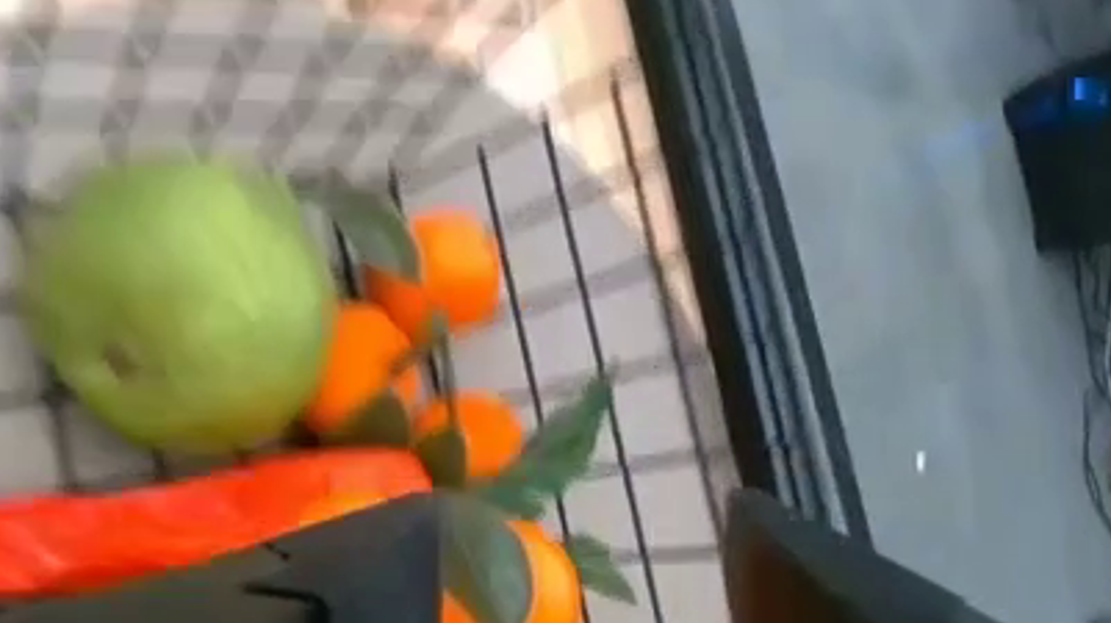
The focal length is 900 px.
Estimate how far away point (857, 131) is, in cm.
207.6
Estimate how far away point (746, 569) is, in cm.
9.4
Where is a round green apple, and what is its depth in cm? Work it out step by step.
Location: (178, 286)
Opposite edges: (178, 159), (178, 449)
Apparent span = 449 − 159 = 290 px
Real span ≈ 7.0 cm
Distance from the camera = focal length × real span / apparent span = 900 × 7.0 / 290 = 21.7 cm
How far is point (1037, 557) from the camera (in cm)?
219.8
